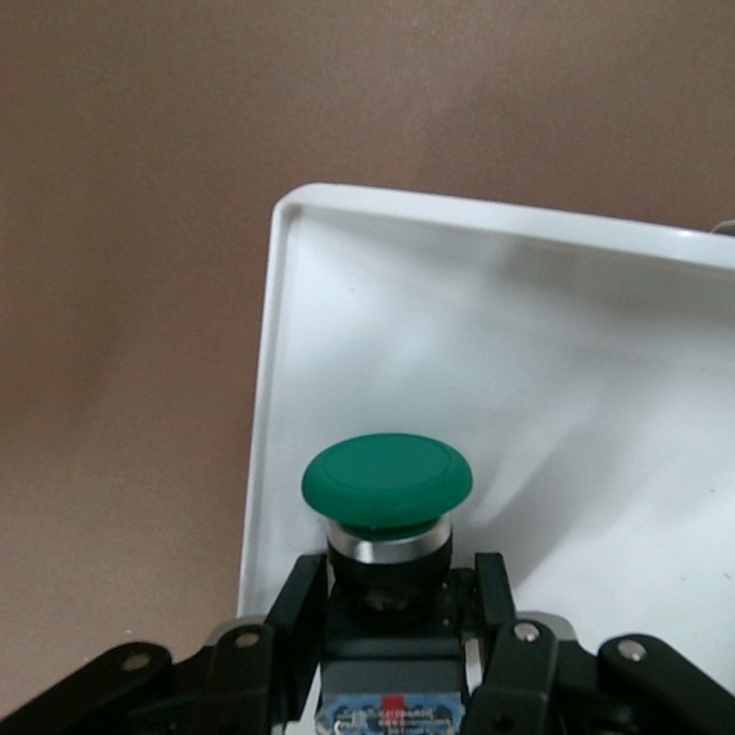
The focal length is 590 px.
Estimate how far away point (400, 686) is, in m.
0.127
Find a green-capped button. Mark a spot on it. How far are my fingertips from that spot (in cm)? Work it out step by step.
Where the fingertips would meet: at (399, 585), depth ≈ 16.4 cm
Green-capped button: at (375, 481), depth ≈ 12.8 cm
Ahead = object depth - fingertip depth = 12.8 - 16.4 = -3.6 cm
Right of the fingertips ≈ -0.3 cm
Down from the fingertips ≈ -3.6 cm
Straight-line distance = √(ahead² + right² + down²) = √((-3.6)² + (-0.3)² + (-3.6)²) = 5.1 cm
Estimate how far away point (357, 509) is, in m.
0.123
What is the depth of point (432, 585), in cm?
13.2
